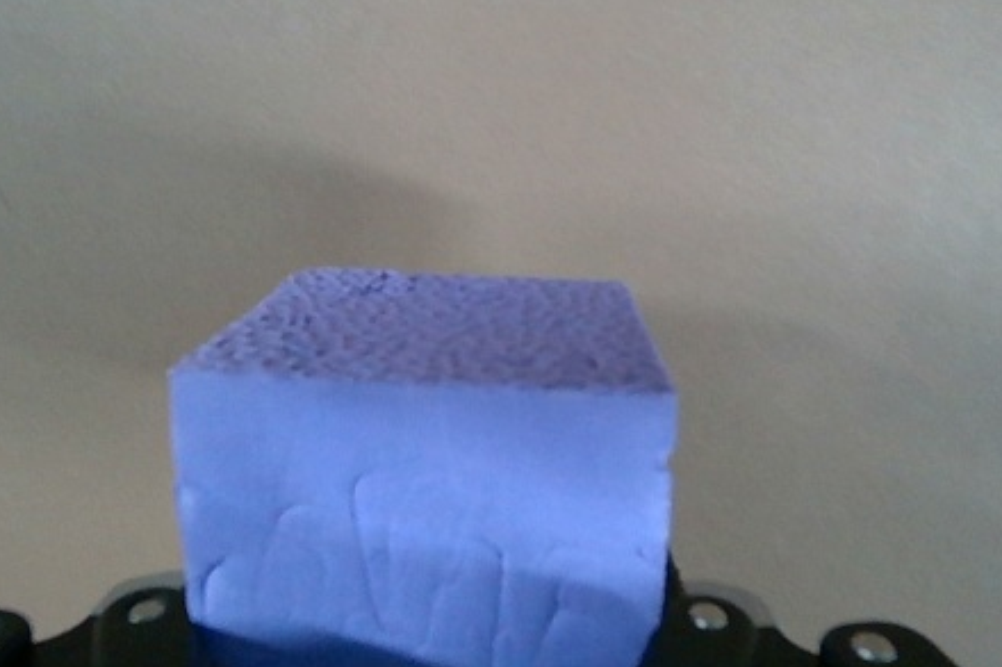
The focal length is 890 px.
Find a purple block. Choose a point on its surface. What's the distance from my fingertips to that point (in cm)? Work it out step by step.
Where the fingertips would meet: at (450, 557), depth ≈ 16.4 cm
Purple block: at (424, 486), depth ≈ 10.7 cm
Ahead = object depth - fingertip depth = 10.7 - 16.4 = -5.7 cm
Right of the fingertips ≈ 0.0 cm
Down from the fingertips ≈ -3.0 cm
Total distance = √(ahead² + right² + down²) = √((-5.7)² + 0.0² + (-3.0)²) = 6.4 cm
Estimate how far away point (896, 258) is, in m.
0.234
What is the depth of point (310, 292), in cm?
16.2
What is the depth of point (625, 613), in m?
0.108
